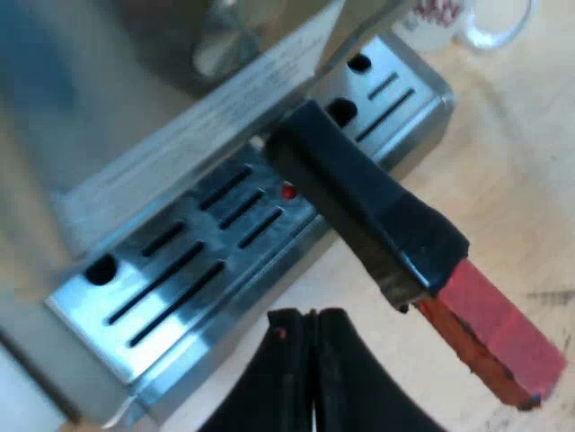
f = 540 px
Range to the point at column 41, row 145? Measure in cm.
approximately 7.0cm
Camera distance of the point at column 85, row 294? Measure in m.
approximately 0.275m
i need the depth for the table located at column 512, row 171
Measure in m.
approximately 0.456m
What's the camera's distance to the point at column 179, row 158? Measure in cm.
approximately 10.3cm
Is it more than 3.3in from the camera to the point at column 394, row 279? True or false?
true
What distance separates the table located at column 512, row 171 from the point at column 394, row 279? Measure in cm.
approximately 32.3cm
